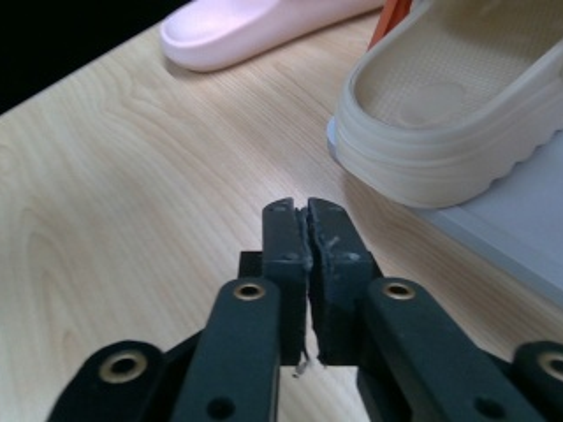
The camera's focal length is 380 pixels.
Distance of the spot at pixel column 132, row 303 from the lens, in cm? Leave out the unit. 21.4
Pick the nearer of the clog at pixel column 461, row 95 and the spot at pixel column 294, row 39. clog at pixel column 461, row 95
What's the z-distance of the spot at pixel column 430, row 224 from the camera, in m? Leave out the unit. 0.206
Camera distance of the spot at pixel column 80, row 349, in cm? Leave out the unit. 20.4
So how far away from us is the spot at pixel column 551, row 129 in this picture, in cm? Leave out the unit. 19.3
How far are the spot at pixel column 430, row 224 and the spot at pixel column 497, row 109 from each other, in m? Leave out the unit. 0.068
